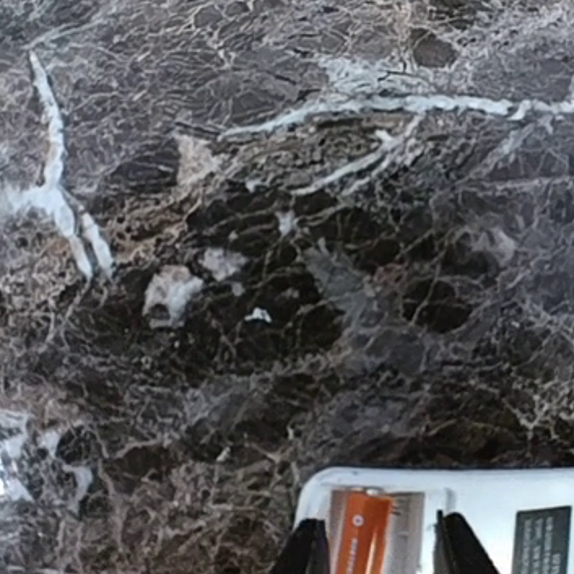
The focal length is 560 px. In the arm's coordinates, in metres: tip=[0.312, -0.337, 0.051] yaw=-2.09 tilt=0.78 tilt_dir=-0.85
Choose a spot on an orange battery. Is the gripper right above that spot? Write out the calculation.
Orange battery: pixel (368, 513)
Where the gripper would land: (353, 519)
Gap right in the picture ≈ 0.003 m
Gap up in the picture ≈ 0.001 m
Picture right, in the arm's axes = (cos(yaw), sin(yaw)) = (cos(-2.09), sin(-2.09)) = (-0.496, -0.868)
Picture up, in the arm's axes = (-sin(yaw), cos(yaw)) = (0.868, -0.496)
Move = gap right × picture right + gap up × picture up = 0.003 × (-0.496, -0.868) + 0.001 × (0.868, -0.496) = (-0.001, -0.003) m
Goal = tip + move = (0.312, -0.337) + (-0.001, -0.003) = (0.311, -0.340) m
Length of the move = √((-0.001)² + (-0.003)²) = 0.003 m
Lined up (within 0.02 m)? 0.003 < 0.02, so yes
